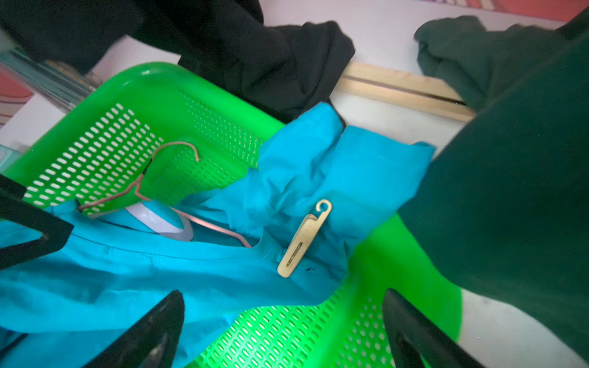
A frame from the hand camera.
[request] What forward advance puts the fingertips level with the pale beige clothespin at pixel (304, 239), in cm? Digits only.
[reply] 8.0
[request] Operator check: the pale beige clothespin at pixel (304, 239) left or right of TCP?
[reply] right
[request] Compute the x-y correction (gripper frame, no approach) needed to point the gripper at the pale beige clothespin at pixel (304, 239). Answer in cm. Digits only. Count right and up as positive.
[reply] (1.6, -3.4)
